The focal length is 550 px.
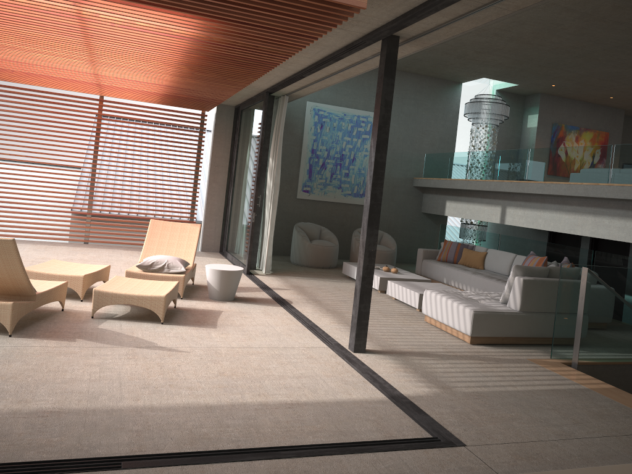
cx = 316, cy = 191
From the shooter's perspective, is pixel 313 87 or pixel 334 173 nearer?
pixel 313 87

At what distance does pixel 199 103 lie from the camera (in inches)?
386

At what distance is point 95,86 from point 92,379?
21.1 ft

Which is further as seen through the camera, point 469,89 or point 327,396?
point 469,89

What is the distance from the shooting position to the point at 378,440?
326cm

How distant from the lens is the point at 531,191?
8827mm

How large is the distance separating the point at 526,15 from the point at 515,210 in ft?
11.0

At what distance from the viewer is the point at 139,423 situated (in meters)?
3.20

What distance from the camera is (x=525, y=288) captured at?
5921mm

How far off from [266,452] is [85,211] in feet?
36.3

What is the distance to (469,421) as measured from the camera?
3714 mm

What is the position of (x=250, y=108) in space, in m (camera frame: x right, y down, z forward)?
(-1.15, -1.47, 9.67)

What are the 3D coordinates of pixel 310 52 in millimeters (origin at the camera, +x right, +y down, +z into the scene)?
(-65, -1528, 6020)

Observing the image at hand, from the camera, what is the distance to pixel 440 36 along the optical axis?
16.1 ft

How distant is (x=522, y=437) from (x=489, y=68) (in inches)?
352

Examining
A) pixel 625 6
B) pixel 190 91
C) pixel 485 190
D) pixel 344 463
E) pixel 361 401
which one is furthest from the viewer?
pixel 485 190

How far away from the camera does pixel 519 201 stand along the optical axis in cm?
950

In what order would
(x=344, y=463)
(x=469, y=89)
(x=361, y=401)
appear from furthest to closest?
1. (x=469, y=89)
2. (x=361, y=401)
3. (x=344, y=463)

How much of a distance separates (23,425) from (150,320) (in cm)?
241

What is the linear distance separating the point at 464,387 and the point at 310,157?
761 cm

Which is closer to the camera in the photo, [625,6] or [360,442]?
[360,442]

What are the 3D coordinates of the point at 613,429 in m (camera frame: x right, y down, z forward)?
(2.10, 1.68, 3.85)

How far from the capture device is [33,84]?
9.60 m
